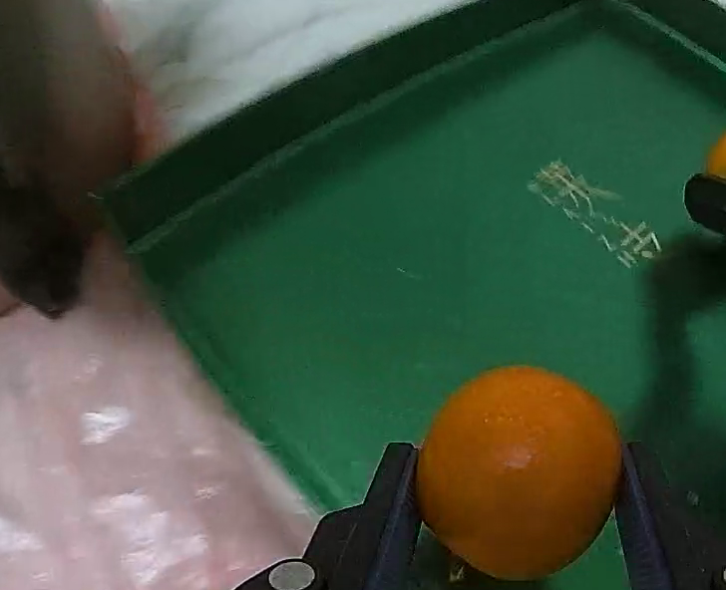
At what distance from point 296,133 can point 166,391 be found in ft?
0.360

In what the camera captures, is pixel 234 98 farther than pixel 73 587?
Yes

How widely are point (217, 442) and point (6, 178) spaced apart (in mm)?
112

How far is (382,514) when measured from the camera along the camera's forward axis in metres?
0.094

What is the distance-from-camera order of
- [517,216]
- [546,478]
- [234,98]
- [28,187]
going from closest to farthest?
[546,478], [28,187], [517,216], [234,98]

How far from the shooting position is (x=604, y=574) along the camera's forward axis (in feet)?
0.489

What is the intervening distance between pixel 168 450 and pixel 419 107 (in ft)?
0.546

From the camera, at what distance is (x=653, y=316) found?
0.192 meters

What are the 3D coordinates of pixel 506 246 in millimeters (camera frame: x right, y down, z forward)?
(50, -17, 210)

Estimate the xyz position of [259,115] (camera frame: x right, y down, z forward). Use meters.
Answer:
(-0.040, -0.065, 0.217)

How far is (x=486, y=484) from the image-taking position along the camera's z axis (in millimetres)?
99

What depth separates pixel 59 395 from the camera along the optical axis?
0.189 m

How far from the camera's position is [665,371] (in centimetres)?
18.1

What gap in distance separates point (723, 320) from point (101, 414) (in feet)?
0.705

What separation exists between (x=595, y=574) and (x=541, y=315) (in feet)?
0.281

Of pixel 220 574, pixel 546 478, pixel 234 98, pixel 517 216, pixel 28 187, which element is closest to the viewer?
pixel 546 478

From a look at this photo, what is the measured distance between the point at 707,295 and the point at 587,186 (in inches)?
2.49

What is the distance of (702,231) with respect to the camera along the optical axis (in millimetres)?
210

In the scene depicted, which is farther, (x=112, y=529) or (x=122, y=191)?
(x=122, y=191)

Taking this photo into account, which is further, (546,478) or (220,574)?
(220,574)

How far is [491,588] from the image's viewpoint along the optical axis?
150 millimetres

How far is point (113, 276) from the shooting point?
0.700 ft

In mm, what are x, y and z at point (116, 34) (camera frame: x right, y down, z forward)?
(-138, -134, 286)
